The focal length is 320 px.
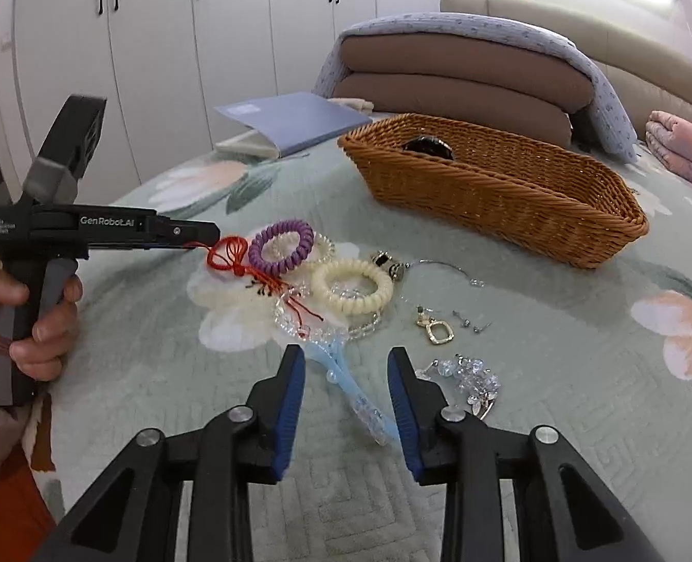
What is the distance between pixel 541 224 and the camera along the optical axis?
214 mm

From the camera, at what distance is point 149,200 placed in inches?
14.33

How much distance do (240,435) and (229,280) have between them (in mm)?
170

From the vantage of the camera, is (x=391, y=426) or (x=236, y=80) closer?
(x=391, y=426)

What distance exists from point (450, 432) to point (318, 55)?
1.85 m

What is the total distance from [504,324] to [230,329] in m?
0.17

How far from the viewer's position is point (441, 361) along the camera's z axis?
0.16m

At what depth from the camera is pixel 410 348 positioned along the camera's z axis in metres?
0.17

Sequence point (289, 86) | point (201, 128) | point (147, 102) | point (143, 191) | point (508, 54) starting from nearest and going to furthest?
point (143, 191)
point (508, 54)
point (147, 102)
point (201, 128)
point (289, 86)

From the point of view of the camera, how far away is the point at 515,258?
0.23m

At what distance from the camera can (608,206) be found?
230 millimetres

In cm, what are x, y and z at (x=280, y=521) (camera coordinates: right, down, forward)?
(-2.7, 10.2, 10.2)

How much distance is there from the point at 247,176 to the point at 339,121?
0.25 m

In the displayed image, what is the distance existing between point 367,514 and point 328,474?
0.083 feet

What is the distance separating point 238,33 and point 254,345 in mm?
1427

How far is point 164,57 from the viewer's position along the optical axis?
2.634 feet

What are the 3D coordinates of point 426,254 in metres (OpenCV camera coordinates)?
(0.062, -0.020, 0.237)

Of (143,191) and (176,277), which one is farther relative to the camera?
(143,191)

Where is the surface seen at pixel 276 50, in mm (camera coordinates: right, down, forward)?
(-331, -1101, 1187)

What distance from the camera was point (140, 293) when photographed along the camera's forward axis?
0.715 feet

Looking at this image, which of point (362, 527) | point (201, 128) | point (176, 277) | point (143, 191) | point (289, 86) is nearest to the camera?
point (362, 527)

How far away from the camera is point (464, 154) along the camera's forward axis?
1.169 ft

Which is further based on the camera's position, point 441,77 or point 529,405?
point 441,77
